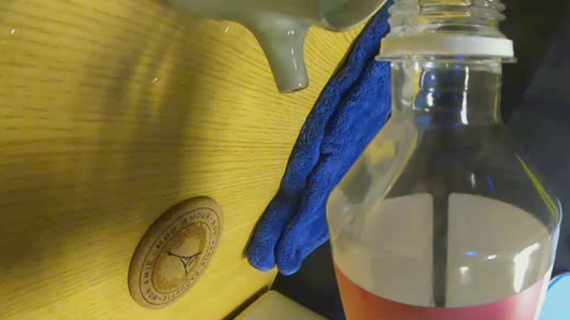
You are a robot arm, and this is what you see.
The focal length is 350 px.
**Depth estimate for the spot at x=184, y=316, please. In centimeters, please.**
29.9 cm

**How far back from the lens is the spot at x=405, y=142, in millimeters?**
72 mm

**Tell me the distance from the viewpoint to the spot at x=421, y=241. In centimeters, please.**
6.2 cm

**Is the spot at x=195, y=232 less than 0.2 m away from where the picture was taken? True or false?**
False

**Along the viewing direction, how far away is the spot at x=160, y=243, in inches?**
8.7 in

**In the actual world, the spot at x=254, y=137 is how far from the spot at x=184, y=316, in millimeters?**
207 mm

